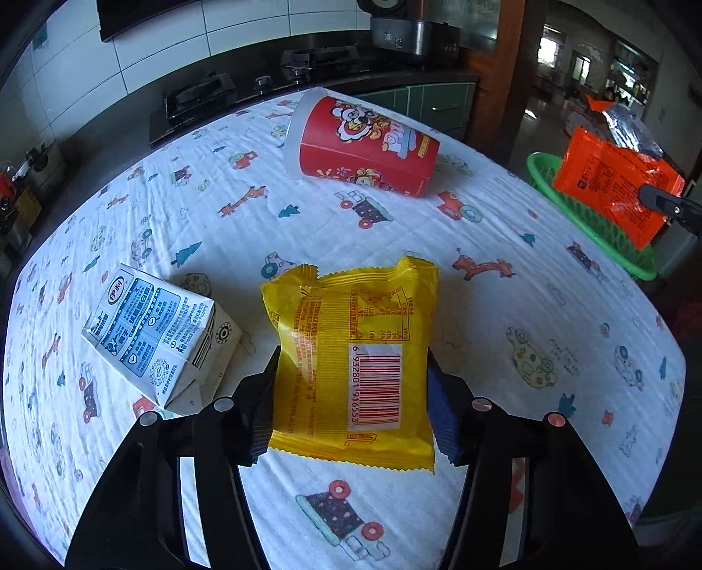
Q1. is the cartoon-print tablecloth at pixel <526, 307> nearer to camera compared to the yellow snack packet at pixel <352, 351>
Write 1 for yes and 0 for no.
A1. 0

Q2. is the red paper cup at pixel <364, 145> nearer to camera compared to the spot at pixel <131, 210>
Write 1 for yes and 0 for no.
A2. 1

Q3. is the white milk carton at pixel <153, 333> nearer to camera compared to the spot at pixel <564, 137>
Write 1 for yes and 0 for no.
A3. 1

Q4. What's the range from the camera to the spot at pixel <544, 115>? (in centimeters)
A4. Looks like 278.1 centimeters.

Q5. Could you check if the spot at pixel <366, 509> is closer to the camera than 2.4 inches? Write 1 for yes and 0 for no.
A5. 0

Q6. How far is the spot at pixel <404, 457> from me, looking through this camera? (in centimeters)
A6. About 9.5 centimeters from the camera.

